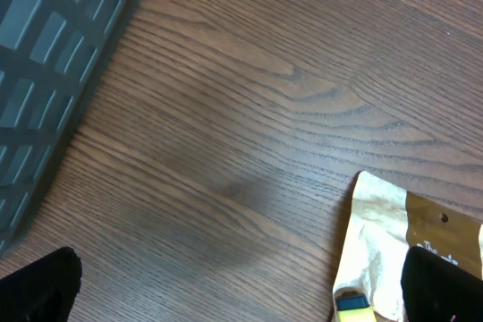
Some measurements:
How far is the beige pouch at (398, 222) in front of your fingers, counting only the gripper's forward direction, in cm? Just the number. 11.2
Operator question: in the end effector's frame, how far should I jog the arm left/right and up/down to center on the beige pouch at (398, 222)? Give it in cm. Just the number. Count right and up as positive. (12.8, -7.0)
